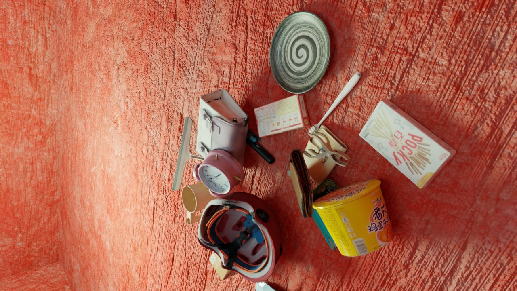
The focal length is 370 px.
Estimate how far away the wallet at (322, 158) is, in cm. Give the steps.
Endpoints: (310, 176), (345, 144)
True size ≈ 10.5 cm
Size in the image = √((345 − 310)² + (176 − 144)²) = 47 px
Distance = focal length × true size ÷ size in the image = 370 × 10.5 ÷ 47 = 82.7 cm
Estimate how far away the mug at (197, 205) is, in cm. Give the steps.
Endpoints: (209, 192), (186, 222)
True size ≈ 11.5 cm
Size in the image = √((209 − 186)² + (222 − 192)²) = 38 px
Distance = focal length × true size ÷ size in the image = 370 × 11.5 ÷ 38 = 112.0 cm
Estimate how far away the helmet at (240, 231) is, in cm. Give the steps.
Endpoints: (246, 192), (247, 279)
True size ≈ 22.7 cm
Size in the image = √((247 − 246)² + (279 − 192)²) = 87 px
Distance = focal length × true size ÷ size in the image = 370 × 22.7 ÷ 87 = 96.5 cm
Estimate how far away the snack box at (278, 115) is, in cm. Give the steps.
Endpoints: (256, 121), (306, 109)
True size ≈ 12.5 cm
Size in the image = √((306 − 256)² + (121 − 109)²) = 51 px
Distance = focal length × true size ÷ size in the image = 370 × 12.5 ÷ 51 = 90.7 cm
